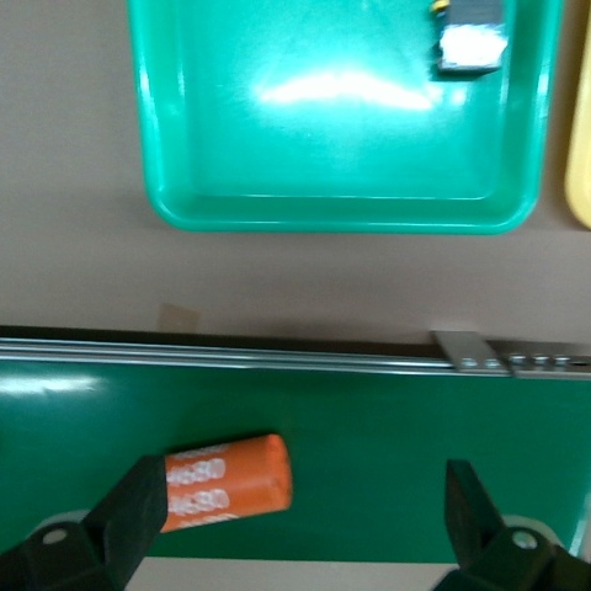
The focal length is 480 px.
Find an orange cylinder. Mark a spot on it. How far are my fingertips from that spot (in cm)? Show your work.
Where the fingertips would meet: at (310, 470), depth ≈ 16.4 cm
Orange cylinder: at (241, 479), depth ≈ 28.3 cm
Ahead = object depth − fingertip depth = 28.3 − 16.4 = 11.9 cm
Right of the fingertips ≈ -4.9 cm
Down from the fingertips ≈ 4.9 cm
Distance = √(ahead² + right² + down²) = √(11.9² + (-4.9)² + 4.9²) = 13.8 cm
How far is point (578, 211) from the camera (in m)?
0.31
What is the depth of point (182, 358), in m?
0.29
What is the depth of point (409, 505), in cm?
32.1
